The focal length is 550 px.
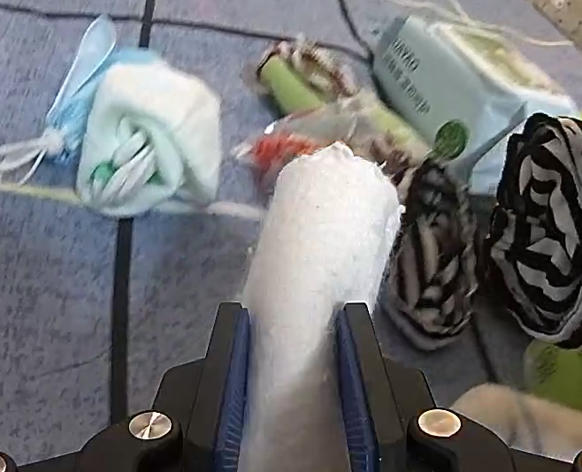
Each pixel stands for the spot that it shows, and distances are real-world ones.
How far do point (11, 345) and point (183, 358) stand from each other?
65 millimetres

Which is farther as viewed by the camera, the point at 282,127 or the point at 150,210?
the point at 282,127

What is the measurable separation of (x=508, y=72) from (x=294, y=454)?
0.263m

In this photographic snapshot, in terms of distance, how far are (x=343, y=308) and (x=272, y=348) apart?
0.061 ft

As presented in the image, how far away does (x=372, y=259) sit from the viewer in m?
0.136

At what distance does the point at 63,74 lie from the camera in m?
0.279

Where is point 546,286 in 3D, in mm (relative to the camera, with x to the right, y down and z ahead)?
(75, 16, 149)

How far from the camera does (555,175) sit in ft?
0.461

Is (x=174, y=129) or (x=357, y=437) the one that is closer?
(x=357, y=437)

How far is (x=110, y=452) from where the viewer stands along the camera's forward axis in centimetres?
7.4

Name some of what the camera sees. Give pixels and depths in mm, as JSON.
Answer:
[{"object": "blue face mask", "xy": [88, 67], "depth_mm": 244}, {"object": "pale mint folded cloth", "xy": [149, 147], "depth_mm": 215}, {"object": "pale blue wet-wipe pack", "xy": [455, 94], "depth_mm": 304}, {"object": "black-and-white striped cloth", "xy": [552, 244], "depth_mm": 145}, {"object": "rolled white fluffy towel", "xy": [322, 262], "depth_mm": 127}]

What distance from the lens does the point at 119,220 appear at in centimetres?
22.9

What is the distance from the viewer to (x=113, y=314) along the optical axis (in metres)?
0.200

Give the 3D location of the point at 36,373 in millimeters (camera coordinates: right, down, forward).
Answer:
(-90, 51, 174)

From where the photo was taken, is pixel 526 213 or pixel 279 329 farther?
pixel 526 213

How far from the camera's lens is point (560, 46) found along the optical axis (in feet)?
1.858

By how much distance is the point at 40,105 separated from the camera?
0.258 m

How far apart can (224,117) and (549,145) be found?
0.196 metres
